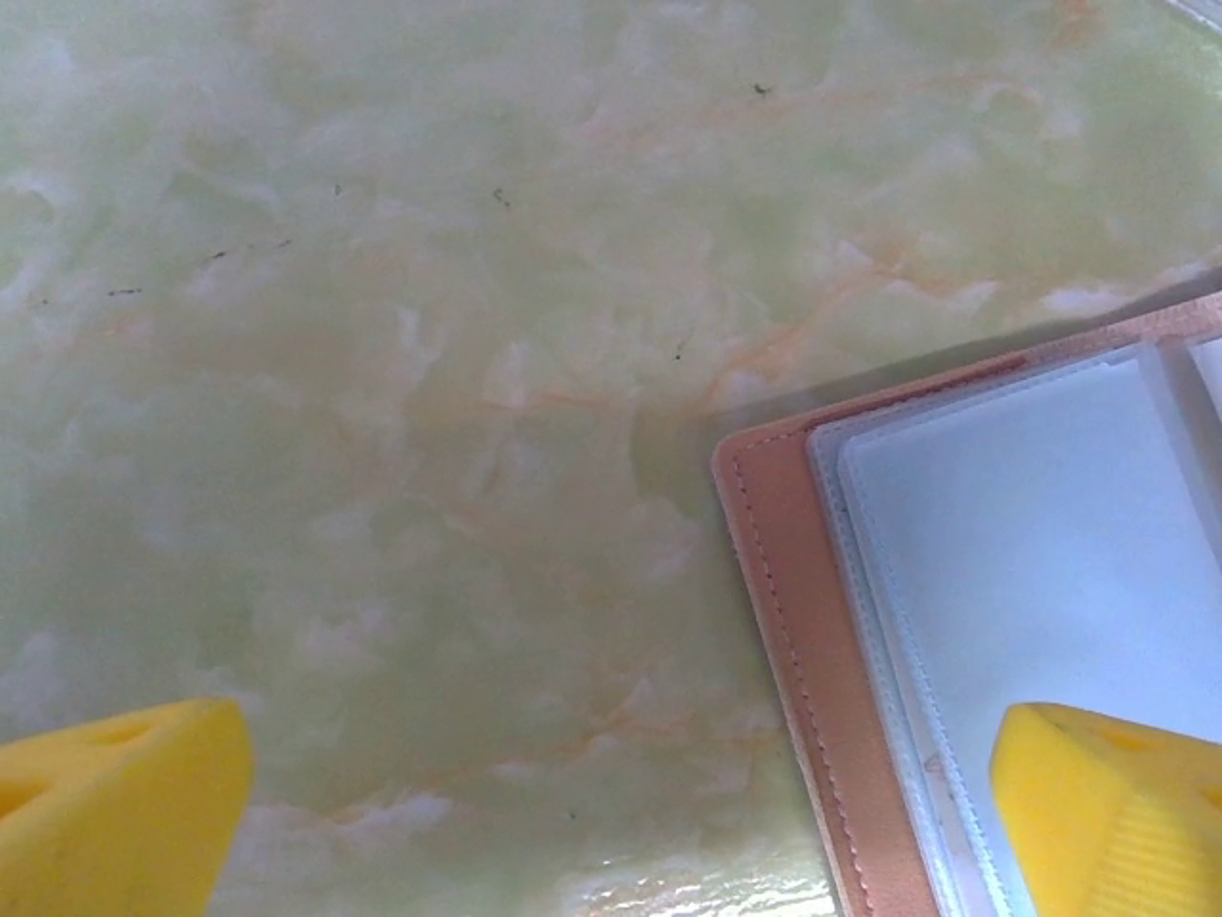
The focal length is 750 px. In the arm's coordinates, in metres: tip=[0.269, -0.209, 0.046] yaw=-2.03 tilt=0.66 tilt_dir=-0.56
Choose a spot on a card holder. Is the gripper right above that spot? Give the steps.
Card holder: at (1024, 520)
Going straight down, the gripper lands at: (605, 661)
Error right in the image ≈ 0.069 m
Error up in the image ≈ 0.024 m
Image right, in the arm's axes = (cos(yaw), sin(yaw)) = (cos(-2.03), sin(-2.03)) = (-0.443, -0.896)
Image up, in the arm's axes = (-sin(yaw), cos(yaw)) = (0.896, -0.443)
Move = error right · image right + error up · image up = 0.069 · (-0.443, -0.896) + 0.024 · (0.896, -0.443) = (-0.009, -0.072) m
Goal = tip + move = (0.269, -0.209) + (-0.009, -0.072) = (0.260, -0.281) m
Distance to move = √((-0.009)² + (-0.072)²) = 0.073 m
Lined up (within 0.02 m)? 0.073 ≥ 0.02, so no
